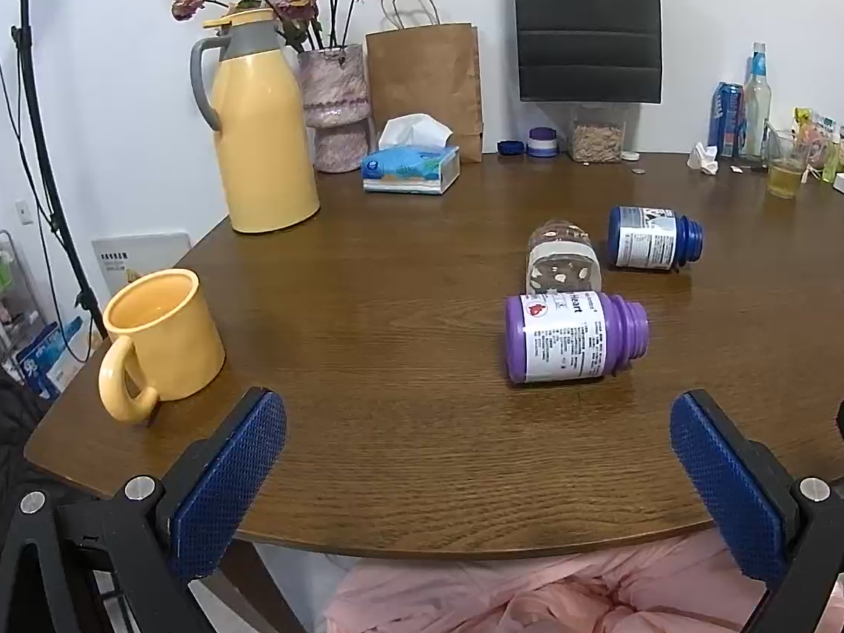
Input: Relative to the dark blue pill bottle, which way is the yellow ceramic mug in the photo: right or left?
Output: left
Input: Which way in the image, up or down, should the robot move the yellow ceramic mug to put it at the dark blue pill bottle?
Output: up
Input: So in this shot, is the yellow ceramic mug right or left of the white label?
Output: left
Input: Is the dark blue pill bottle less wide than 0.1 metres? Return a boolean.
Output: true
Input: Considering only the image's vertical axis, to reach the white label, which way does the dark blue pill bottle need to move?
Output: down
Input: The dark blue pill bottle is staying where it is; to get the yellow ceramic mug there, must it go farther from the camera or closer to it?
Output: farther
Input: camera-relative depth of the dark blue pill bottle versus the white label: closer or farther?
Output: farther
